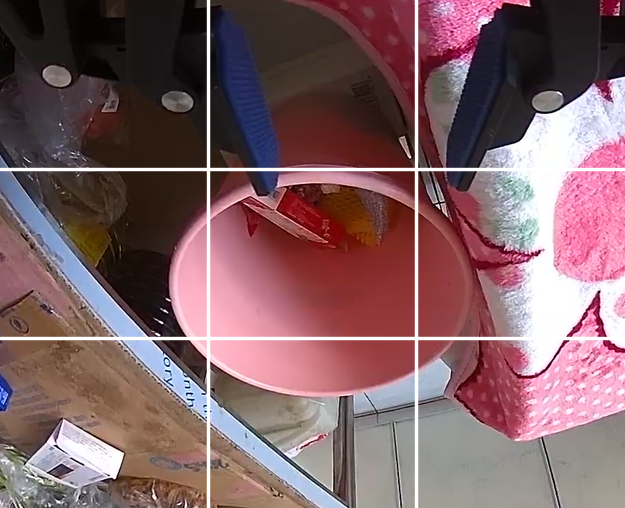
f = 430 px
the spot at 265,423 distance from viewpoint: 0.590 m
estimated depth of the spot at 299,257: 0.478 m
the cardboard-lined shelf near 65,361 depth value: 0.256 m
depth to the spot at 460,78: 0.161 m
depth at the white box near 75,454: 0.292 m
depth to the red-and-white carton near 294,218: 0.411 m
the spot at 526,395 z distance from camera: 0.294 m
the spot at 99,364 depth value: 0.258 m
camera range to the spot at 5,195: 0.200 m
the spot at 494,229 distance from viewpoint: 0.209 m
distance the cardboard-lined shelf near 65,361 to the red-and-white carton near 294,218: 0.243 m
